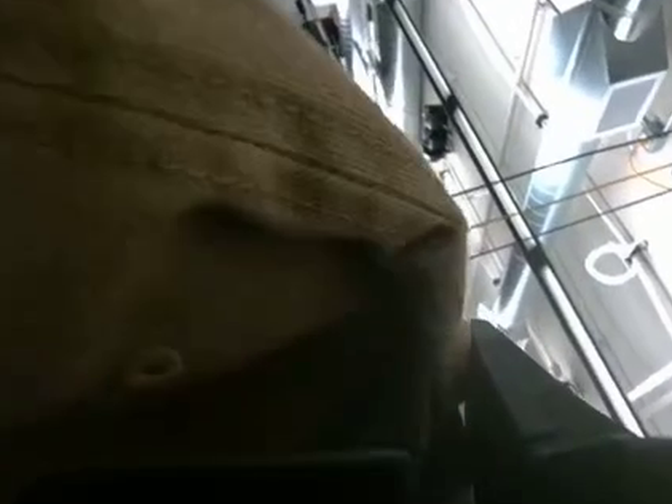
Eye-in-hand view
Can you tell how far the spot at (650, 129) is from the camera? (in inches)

Approx. 92 in.

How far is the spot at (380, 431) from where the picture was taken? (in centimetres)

Approx. 6 cm.

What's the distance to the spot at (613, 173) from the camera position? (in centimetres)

Approx. 267 cm.

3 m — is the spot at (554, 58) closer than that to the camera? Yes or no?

Yes.

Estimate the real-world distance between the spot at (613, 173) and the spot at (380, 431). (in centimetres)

Approx. 305 cm.

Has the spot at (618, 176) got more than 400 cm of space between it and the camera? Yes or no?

No.

